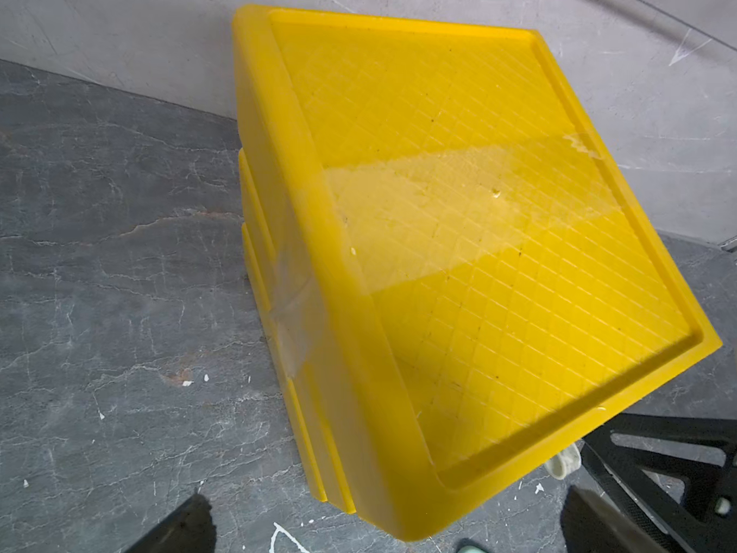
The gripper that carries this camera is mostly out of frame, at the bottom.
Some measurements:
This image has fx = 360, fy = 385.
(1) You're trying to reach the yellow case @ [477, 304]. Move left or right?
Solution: right
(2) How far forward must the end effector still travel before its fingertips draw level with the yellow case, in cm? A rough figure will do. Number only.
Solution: 7
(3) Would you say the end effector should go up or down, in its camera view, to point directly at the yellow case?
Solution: up
